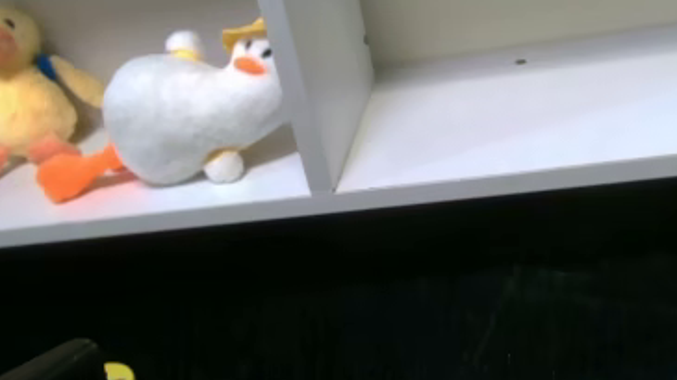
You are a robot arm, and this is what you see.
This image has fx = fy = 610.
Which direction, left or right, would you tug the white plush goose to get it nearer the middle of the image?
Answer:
Right
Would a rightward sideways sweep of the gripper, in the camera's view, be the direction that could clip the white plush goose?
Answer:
No
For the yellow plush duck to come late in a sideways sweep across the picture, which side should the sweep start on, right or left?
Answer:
Right
